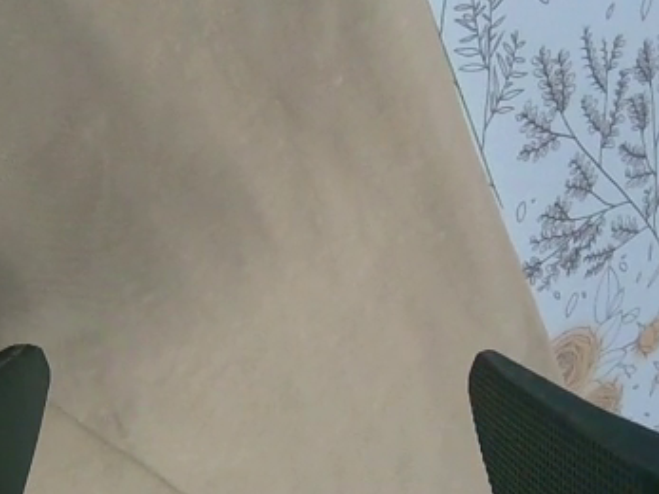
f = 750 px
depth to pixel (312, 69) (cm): 18
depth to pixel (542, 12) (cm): 22
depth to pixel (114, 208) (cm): 17
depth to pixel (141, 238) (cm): 17
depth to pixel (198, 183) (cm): 18
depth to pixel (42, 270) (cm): 16
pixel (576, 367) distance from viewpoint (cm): 30
